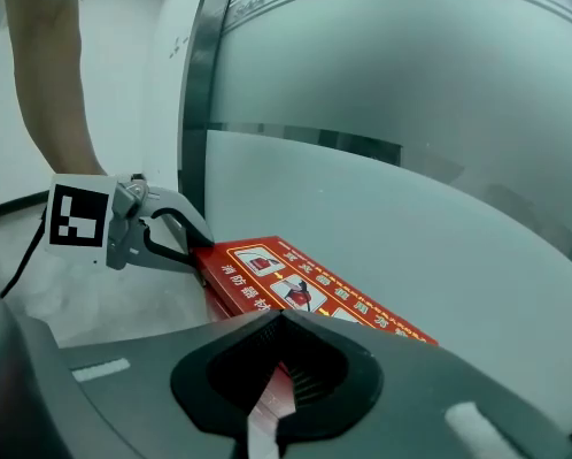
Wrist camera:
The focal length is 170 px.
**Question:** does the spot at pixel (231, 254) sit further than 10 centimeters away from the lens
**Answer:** Yes

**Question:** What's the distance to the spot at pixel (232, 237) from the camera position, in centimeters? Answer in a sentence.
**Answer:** In this image, the depth of the spot at pixel (232, 237) is roughly 74.0 centimeters.

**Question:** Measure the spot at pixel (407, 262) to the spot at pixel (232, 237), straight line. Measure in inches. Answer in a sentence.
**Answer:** The straight-line distance between the spot at pixel (407, 262) and the spot at pixel (232, 237) is 25.4 inches.

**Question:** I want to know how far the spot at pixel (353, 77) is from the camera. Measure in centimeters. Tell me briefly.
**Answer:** The depth of the spot at pixel (353, 77) is 28.2 centimeters.

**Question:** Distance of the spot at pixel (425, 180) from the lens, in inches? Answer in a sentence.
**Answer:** The range from the camera to the spot at pixel (425, 180) is 10.2 inches.

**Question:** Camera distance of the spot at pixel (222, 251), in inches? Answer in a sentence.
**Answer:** The estimated depth of the spot at pixel (222, 251) from the camera is 9.2 inches.

